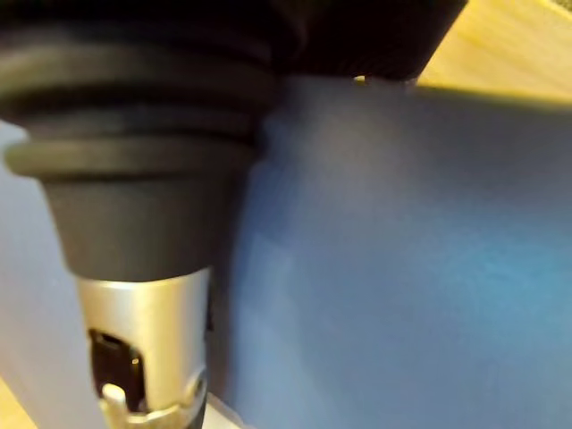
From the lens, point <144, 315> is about 7cm away.
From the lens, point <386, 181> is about 11cm away.
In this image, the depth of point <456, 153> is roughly 10cm.
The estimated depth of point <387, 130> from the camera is 11cm.
